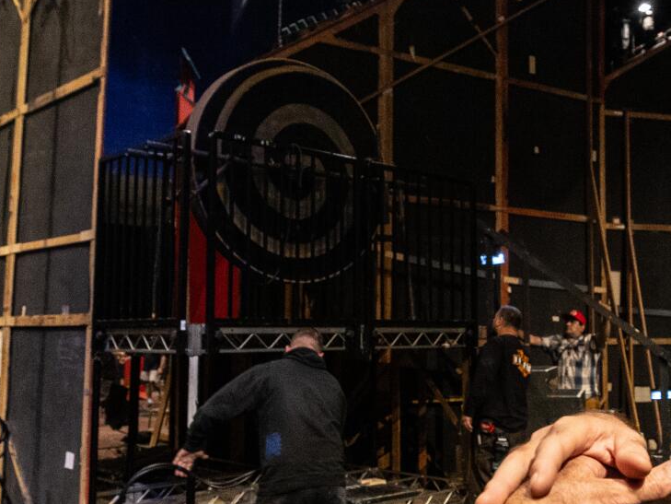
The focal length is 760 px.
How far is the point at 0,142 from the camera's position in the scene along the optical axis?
29.4 feet

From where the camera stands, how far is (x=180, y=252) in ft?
20.0

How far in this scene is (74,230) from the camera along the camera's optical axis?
7344 mm

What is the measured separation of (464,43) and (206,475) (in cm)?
607

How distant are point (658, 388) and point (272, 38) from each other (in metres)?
6.96

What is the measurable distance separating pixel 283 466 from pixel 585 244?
6.96 m

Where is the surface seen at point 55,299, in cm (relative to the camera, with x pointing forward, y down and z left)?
(753, 47, 228)

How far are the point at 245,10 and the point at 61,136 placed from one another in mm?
4275

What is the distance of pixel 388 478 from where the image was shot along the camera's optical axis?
7.64 m

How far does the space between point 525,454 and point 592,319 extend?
9.69m

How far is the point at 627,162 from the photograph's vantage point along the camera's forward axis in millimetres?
10696

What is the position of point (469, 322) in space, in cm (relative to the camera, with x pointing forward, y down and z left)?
(765, 74, -141)

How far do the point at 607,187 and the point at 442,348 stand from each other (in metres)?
4.49

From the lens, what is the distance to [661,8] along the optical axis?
884 cm

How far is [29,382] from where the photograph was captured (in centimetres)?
786

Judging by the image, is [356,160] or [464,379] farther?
[464,379]

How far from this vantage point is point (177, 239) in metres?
6.46

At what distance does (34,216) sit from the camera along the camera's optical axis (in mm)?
8027

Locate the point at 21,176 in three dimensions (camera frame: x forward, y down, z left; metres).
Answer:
(8.39, -0.66, 2.79)
